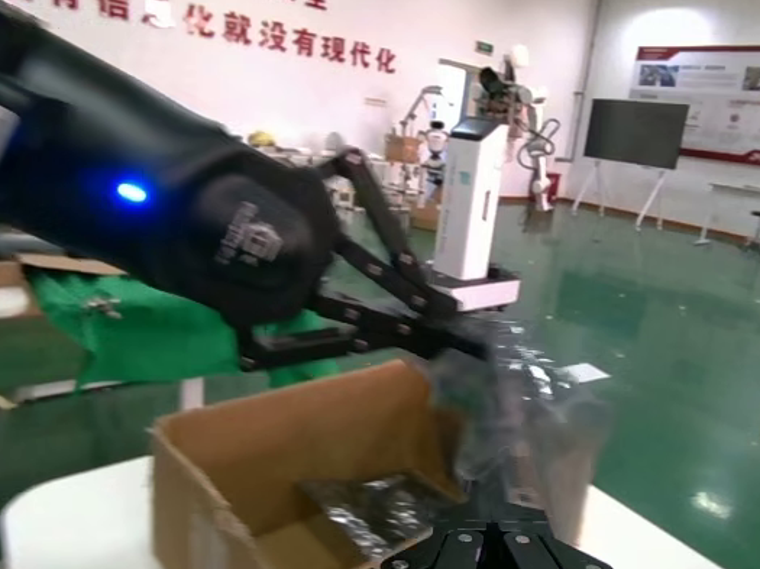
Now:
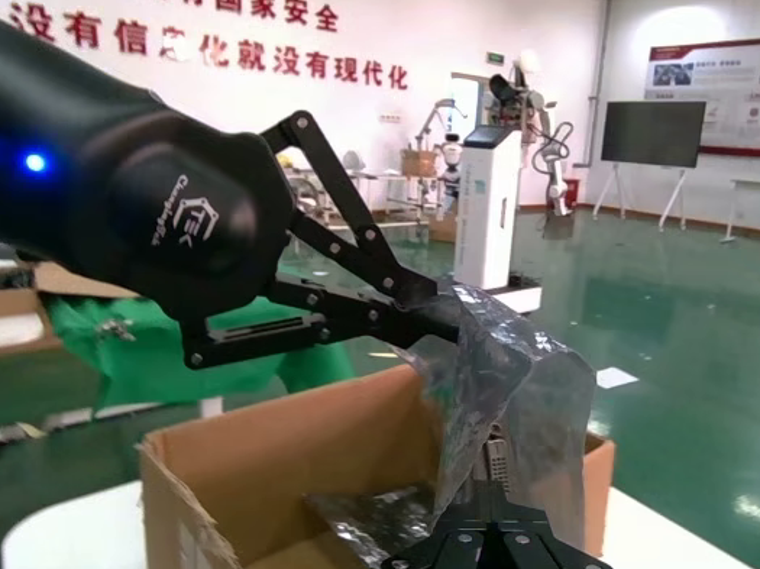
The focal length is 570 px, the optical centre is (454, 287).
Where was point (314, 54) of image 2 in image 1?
[302, 31]
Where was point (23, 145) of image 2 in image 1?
[117, 174]
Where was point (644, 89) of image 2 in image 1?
[630, 88]
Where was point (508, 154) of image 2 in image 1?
[494, 147]
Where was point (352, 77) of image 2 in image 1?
[339, 57]
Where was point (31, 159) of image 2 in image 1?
[123, 187]
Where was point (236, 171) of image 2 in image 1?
[294, 200]
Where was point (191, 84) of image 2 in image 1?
[174, 54]
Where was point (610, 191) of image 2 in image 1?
[590, 188]
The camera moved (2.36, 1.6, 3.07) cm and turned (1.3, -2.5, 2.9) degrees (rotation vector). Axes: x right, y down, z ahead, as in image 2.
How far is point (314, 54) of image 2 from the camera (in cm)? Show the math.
In image 1: (302, 31)
Lens distortion: small
With the camera's turn undone = (302, 31) rotated by (-1.3, 2.5, -2.9) degrees = (318, 56)
Disparity in x = 318 - 314 = 4 px, too small to triangulate
Depth ~ 601.1 cm
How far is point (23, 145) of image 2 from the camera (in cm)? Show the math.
In image 1: (117, 174)
Lens distortion: small
With the camera's turn undone = (117, 174) rotated by (-1.3, 2.5, -2.9) degrees = (146, 206)
Disparity in x = 146 - 23 = 123 px
Pixels from centre = 146 - 454 = -308 px
Depth = (focal length * move right - pixels from centre * move ahead) / disparity = (570 * 2.36 - (-308) * 3.07) / 123 = (1345.2 - (-945.56)) / 123 = 2290.76 / 123 = 18.6 cm
